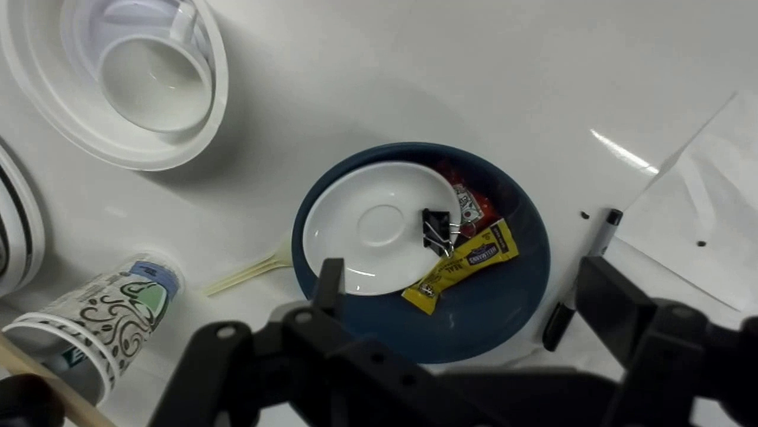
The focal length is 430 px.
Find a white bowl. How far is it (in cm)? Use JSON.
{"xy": [148, 156], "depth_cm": 30.6}
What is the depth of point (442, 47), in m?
0.29
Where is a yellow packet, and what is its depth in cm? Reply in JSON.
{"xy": [465, 264], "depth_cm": 33.1}
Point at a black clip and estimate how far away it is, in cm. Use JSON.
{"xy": [436, 230], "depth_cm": 32.5}
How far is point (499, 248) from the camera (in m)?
0.32
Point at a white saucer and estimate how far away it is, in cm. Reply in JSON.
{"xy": [367, 236], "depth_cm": 33.3}
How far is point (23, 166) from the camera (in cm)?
38.8
